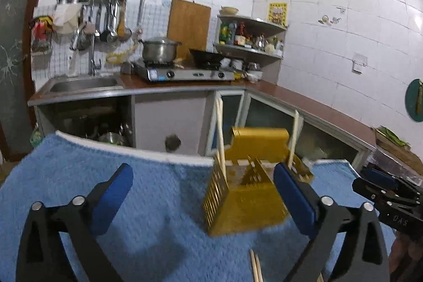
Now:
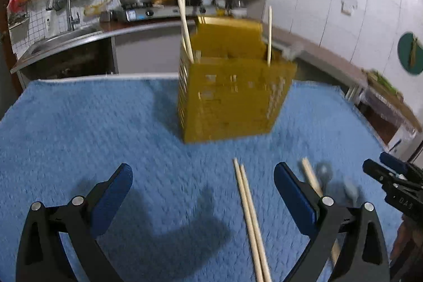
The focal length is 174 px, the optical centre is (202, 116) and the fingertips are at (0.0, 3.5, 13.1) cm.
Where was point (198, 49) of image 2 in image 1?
[230, 159]
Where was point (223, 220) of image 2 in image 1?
out of view
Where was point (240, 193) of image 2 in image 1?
[254, 277]
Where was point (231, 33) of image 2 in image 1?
[260, 142]
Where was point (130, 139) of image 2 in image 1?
[159, 229]
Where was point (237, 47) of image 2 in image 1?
[263, 154]
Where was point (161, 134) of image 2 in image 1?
[189, 227]
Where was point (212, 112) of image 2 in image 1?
[237, 214]
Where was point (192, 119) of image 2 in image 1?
[220, 220]
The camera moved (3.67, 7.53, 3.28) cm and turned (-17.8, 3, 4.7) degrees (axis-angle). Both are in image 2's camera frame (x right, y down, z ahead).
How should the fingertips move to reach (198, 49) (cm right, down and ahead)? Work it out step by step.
Match in image 1: (230, 159)
Lens distortion: too large to triangulate
Depth ≈ 23.6 cm
Right of the camera ≈ -0.5 cm
Down from the camera ≈ -9.7 cm
Offset = (right, down, depth) - fingertips = (-0.5, -9.7, 23.6) - (0.0, 3.5, 13.1) = (-0.5, -13.2, 10.5) cm
If I closed now, would that point be between the fingertips? no
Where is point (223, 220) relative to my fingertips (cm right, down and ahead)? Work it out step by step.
Match in image 1: out of view, so can't triangulate
Depth ≈ 16.9 cm
Right of the camera ≈ 2.4 cm
Down from the camera ≈ 11.7 cm
Offset = (right, down, depth) - fingertips = (2.4, 11.7, 16.9) - (0.0, 3.5, 13.1) = (2.4, 8.2, 3.8) cm
If I closed now, would that point be between the fingertips? no
